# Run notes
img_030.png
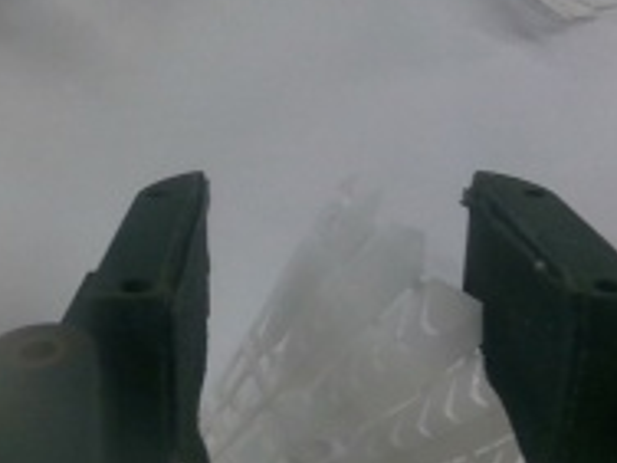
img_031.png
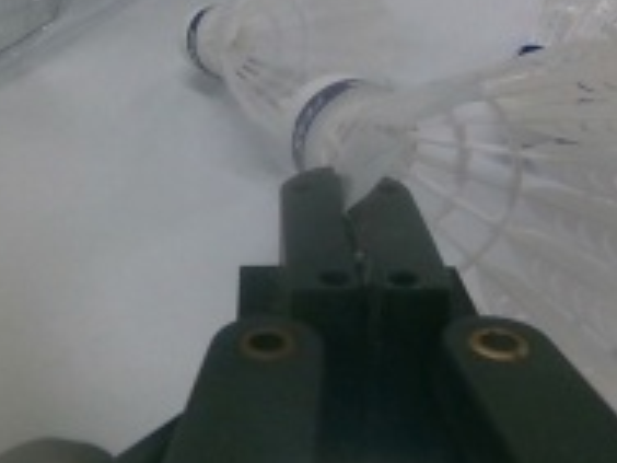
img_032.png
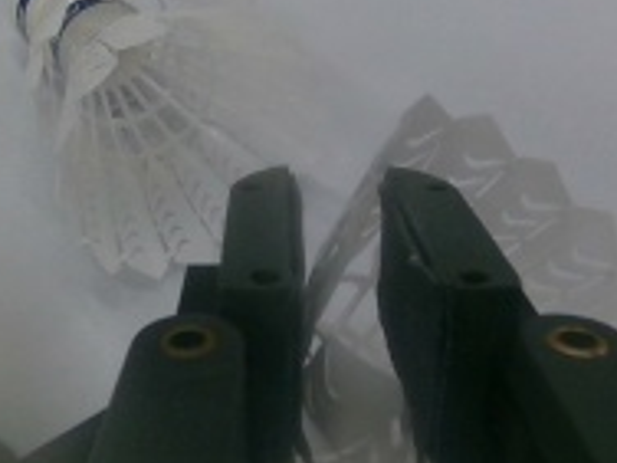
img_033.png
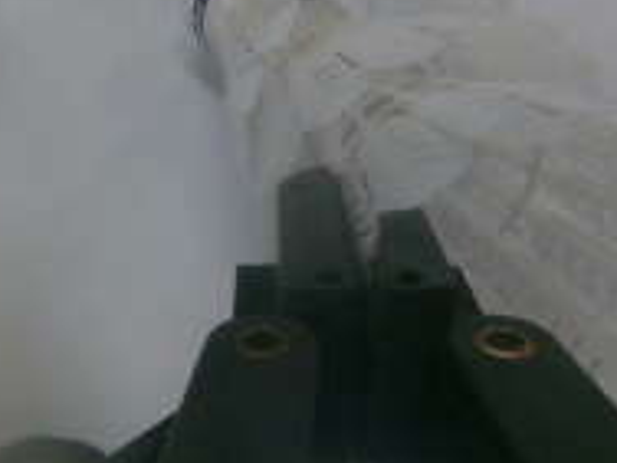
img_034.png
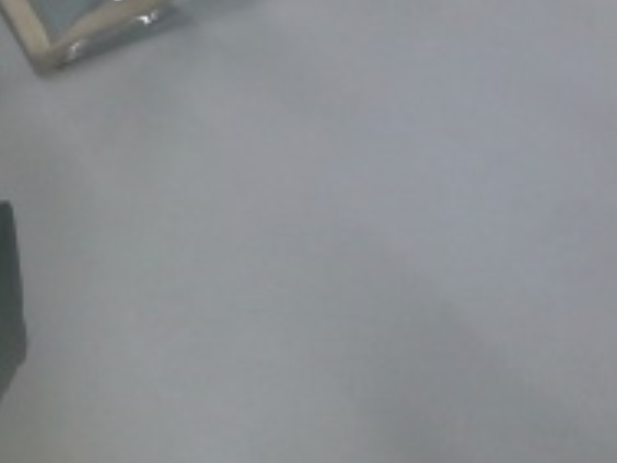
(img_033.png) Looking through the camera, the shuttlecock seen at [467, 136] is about 11.4cm away.
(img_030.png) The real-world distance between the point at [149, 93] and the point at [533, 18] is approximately 13.2cm.
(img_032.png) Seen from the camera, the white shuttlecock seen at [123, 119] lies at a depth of 18.7cm.
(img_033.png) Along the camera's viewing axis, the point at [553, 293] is 11.6cm out.
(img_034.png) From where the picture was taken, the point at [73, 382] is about 20.3cm away.
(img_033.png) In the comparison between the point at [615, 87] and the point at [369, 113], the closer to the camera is the point at [369, 113].
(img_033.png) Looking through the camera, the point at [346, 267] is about 8.2cm away.
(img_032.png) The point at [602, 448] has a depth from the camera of 5.9cm.
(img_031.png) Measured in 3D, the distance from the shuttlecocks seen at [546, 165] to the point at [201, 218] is 11.2cm.
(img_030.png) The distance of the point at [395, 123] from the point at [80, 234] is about 9.5cm.
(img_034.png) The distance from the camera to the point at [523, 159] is 22.4cm.
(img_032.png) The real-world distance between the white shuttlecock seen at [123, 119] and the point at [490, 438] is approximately 13.7cm.
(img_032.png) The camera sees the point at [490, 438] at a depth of 8.1cm.
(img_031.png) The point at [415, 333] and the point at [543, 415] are 2.1cm apart.
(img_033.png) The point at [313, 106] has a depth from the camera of 12.7cm.
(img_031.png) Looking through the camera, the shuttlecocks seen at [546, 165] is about 14.0cm away.
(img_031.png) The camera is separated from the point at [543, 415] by 6.2cm.
